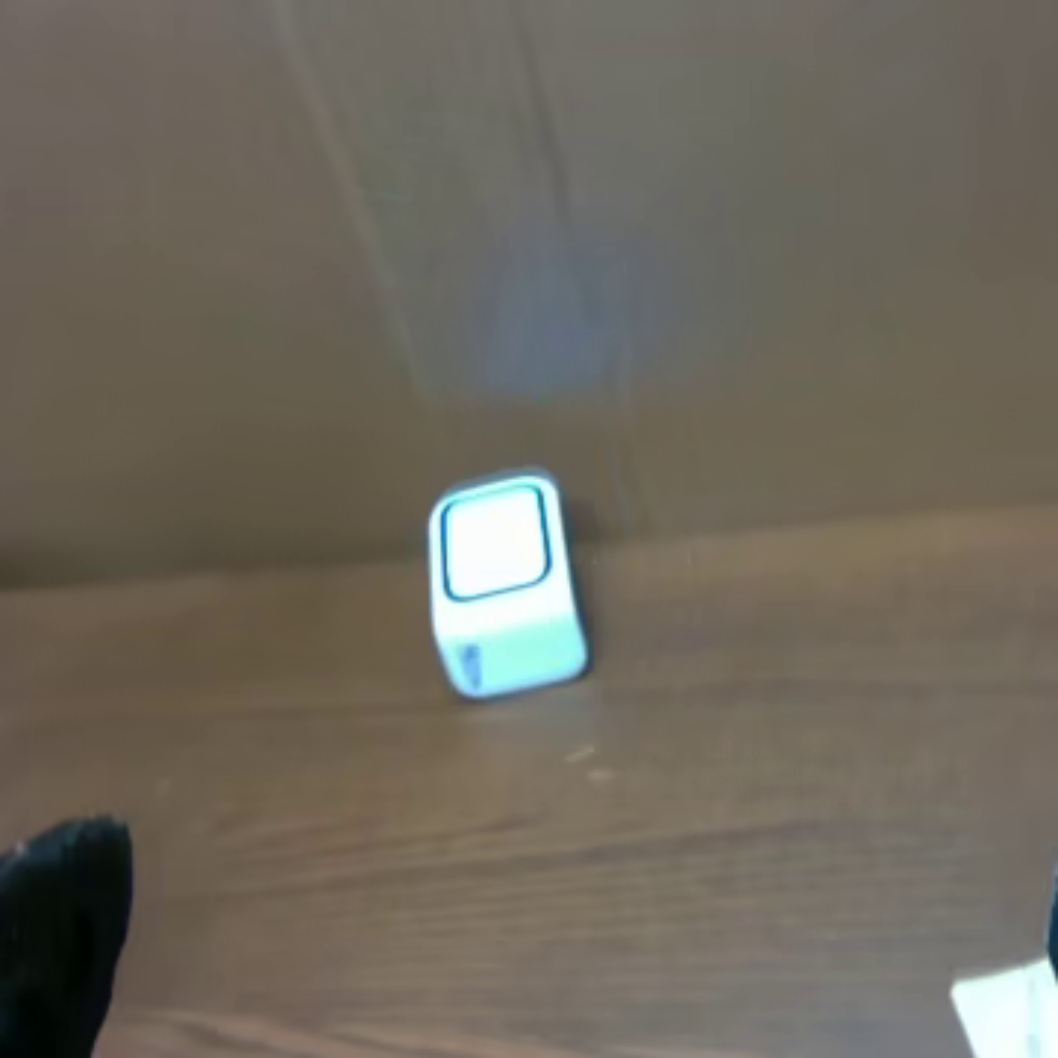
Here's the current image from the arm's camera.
[request] Find the depth of the white box scanner at x=506, y=615.
[reply] 59.5 cm
[request] Tell me the width of the white box scanner at x=506, y=615 in the real world.
[reply] 9.0 cm
[request] Give the true size of the white box scanner at x=506, y=615 along its longest axis.
[reply] 14.6 cm
